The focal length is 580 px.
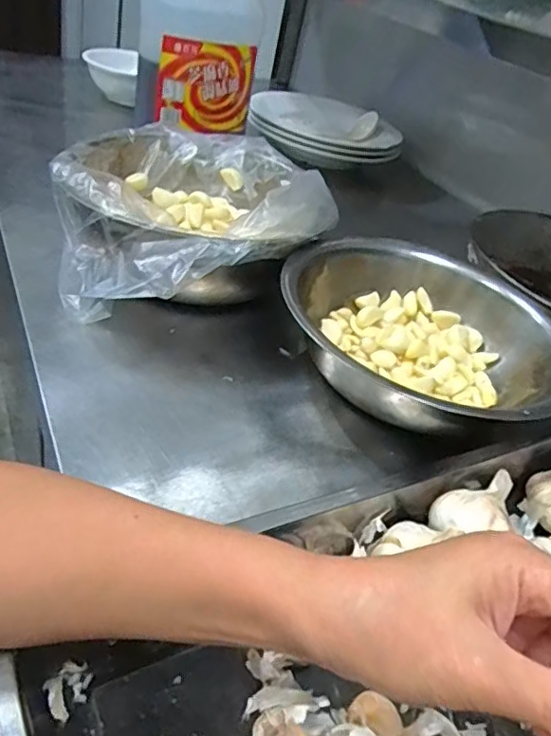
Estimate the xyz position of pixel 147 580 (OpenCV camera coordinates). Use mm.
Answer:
(-54, 90, 245)

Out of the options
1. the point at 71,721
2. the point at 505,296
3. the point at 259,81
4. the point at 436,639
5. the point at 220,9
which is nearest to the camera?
the point at 436,639

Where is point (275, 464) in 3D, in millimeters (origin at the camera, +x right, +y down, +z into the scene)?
(0, 77, 472)

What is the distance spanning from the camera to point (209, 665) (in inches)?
13.08

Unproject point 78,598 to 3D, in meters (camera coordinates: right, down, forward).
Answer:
(-0.085, 0.100, 0.250)

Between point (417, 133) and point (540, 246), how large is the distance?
0.628 m

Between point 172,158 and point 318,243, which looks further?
point 172,158

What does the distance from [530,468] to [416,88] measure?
3.329 ft

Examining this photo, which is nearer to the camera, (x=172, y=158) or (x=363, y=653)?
(x=363, y=653)

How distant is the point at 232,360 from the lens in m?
0.570

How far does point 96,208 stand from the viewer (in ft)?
1.714

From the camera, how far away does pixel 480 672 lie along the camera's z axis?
20.6 centimetres

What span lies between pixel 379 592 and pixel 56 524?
139 millimetres

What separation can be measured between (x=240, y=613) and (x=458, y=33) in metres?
1.241

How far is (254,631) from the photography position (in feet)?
0.795

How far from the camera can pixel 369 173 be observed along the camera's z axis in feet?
3.948

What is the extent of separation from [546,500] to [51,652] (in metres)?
0.358

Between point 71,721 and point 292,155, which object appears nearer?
point 71,721

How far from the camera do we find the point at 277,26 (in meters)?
1.517

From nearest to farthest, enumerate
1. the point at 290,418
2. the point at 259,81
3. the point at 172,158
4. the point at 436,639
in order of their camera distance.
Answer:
the point at 436,639 < the point at 290,418 < the point at 172,158 < the point at 259,81

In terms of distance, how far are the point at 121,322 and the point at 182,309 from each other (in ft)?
0.218

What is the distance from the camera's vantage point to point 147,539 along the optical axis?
25.3cm

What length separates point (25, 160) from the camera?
89.5 centimetres
